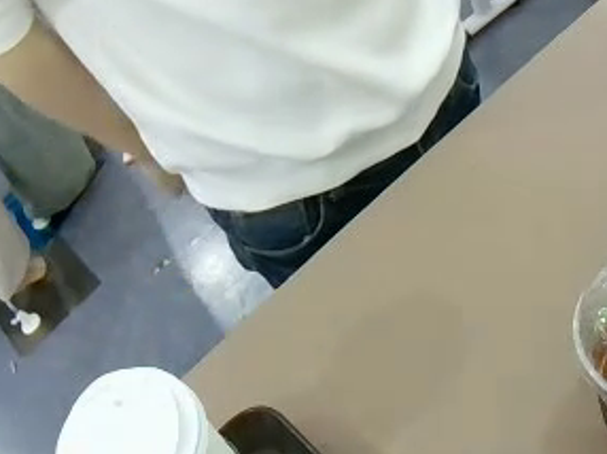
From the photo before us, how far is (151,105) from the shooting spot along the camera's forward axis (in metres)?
0.640

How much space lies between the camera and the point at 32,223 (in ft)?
7.119

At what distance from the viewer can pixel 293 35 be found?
0.599 m

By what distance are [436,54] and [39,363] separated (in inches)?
59.59

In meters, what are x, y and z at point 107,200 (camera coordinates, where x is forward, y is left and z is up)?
(2.163, 0.562, 0.083)

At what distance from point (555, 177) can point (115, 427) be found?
40.0 centimetres

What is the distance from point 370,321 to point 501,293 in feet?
0.336

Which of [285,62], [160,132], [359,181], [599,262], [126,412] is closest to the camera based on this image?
[126,412]

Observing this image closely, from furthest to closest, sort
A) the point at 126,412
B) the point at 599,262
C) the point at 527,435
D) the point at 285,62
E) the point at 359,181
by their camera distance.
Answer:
the point at 359,181
the point at 285,62
the point at 599,262
the point at 527,435
the point at 126,412

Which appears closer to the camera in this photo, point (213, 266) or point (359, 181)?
point (359, 181)

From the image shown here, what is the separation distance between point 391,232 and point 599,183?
6.86 inches

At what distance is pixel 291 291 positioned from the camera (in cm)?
62.3

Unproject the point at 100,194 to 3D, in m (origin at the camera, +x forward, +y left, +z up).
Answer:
(2.192, 0.589, 0.103)

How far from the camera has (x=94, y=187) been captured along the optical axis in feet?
7.277

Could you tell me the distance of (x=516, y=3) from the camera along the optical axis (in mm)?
2144

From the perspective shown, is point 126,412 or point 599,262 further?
point 599,262

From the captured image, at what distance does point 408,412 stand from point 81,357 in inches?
57.65

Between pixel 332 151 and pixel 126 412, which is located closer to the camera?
pixel 126 412

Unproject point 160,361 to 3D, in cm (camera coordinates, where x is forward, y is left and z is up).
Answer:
(174.1, 33.4, -30.5)

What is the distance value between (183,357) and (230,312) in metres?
0.148

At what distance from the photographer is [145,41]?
58.3 cm

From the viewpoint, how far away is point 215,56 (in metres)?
0.598

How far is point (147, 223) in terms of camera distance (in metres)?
2.042
